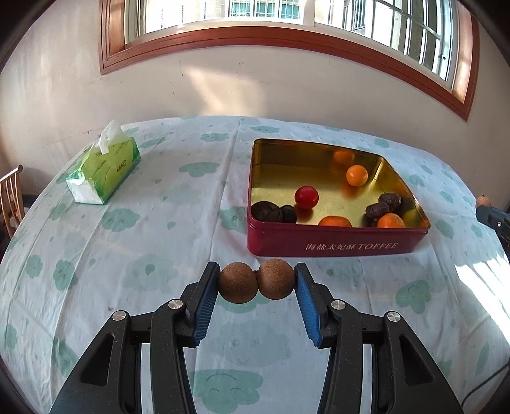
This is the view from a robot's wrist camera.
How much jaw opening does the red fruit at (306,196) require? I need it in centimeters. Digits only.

3.1

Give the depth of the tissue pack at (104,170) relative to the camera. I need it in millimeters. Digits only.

235

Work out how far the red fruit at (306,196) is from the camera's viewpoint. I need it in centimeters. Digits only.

23.9

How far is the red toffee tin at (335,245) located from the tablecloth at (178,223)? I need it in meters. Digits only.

0.182

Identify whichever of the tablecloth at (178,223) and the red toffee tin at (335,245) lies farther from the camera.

tablecloth

